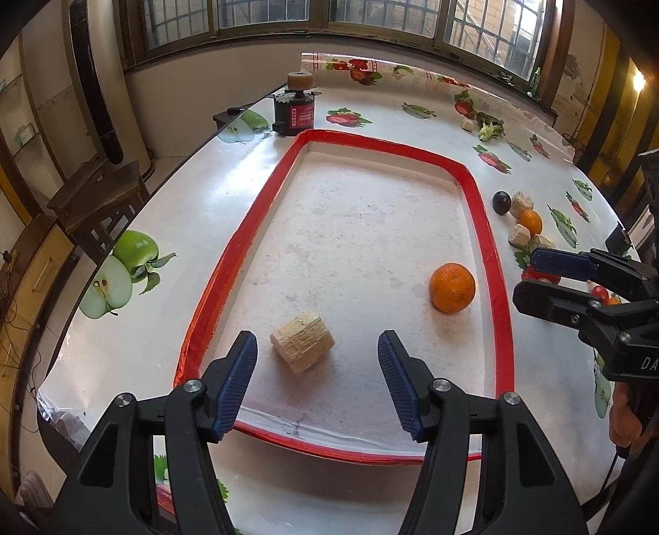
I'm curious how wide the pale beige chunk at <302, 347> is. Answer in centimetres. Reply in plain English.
The physical width of the pale beige chunk at <302, 347> comes out to 3.1 centimetres.

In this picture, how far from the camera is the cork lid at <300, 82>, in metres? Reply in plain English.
From the viewpoint of this photo, the cork lid at <300, 82> is 0.265 metres away.

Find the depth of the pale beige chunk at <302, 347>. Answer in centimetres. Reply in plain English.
The pale beige chunk at <302, 347> sits 13.5 centimetres from the camera.

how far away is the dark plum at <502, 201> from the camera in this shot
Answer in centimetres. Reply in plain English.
From where the picture was taken, the dark plum at <502, 201> is about 24.1 centimetres away.

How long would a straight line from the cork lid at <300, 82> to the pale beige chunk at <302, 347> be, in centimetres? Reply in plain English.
The distance separating the cork lid at <300, 82> and the pale beige chunk at <302, 347> is roughly 31.7 centimetres.

